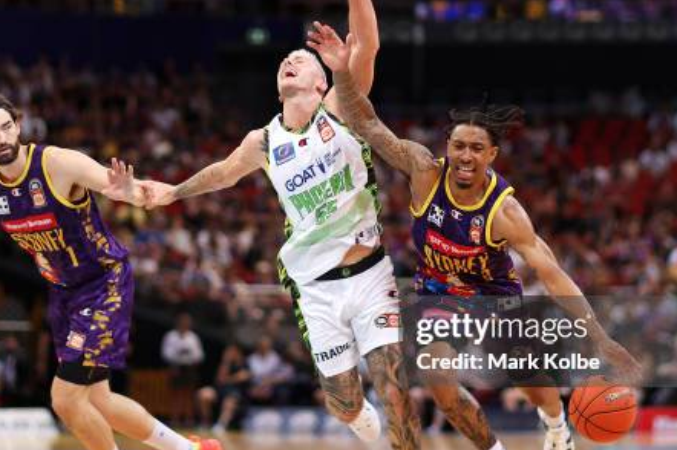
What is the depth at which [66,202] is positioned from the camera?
30.5ft

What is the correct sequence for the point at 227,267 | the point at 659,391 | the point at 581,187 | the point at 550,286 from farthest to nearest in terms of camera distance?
the point at 581,187 → the point at 227,267 → the point at 659,391 → the point at 550,286

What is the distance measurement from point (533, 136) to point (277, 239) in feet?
30.8

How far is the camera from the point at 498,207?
866cm

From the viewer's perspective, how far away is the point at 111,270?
961 centimetres

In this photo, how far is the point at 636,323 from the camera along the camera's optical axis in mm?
20148

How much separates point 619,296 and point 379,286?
41.1 ft

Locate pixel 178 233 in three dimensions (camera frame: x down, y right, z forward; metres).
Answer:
(0.13, -2.53, 24.38)

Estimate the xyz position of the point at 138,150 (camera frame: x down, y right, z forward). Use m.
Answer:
(-1.36, -3.66, 28.25)

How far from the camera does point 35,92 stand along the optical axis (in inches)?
1142

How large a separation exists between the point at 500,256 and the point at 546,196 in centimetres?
1838

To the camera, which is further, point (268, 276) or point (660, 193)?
point (660, 193)

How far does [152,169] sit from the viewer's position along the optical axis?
2704 centimetres

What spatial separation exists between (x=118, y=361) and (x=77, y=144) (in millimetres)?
17828

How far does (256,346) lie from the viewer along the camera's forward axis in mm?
22377

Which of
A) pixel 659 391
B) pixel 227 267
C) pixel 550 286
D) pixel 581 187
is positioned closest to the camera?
pixel 550 286

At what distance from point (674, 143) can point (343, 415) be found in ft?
75.9

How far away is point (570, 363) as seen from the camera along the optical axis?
11.6 meters

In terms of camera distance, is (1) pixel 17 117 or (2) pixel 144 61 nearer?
(1) pixel 17 117

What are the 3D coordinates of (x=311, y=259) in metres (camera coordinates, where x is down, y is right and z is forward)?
(0.20, -0.16, 9.00)

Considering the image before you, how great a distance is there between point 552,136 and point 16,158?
24414 millimetres

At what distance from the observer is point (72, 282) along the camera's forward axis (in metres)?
9.54
